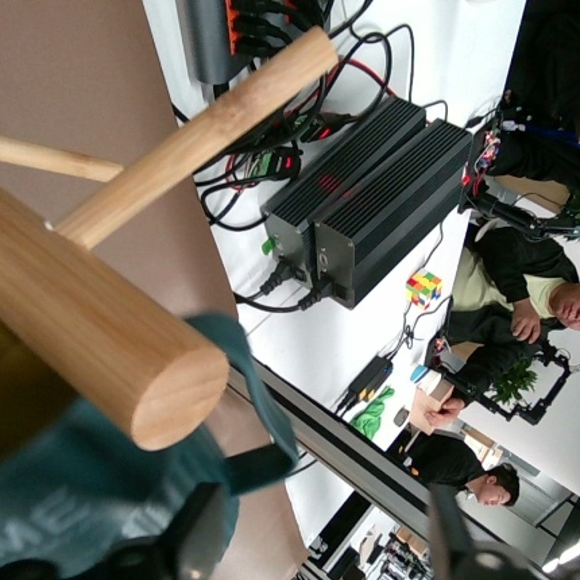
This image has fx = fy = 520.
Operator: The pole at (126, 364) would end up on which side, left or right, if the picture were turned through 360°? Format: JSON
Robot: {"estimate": "left"}
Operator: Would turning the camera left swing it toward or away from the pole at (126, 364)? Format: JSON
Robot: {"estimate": "toward"}
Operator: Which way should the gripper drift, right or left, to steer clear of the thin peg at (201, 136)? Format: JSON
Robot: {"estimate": "right"}
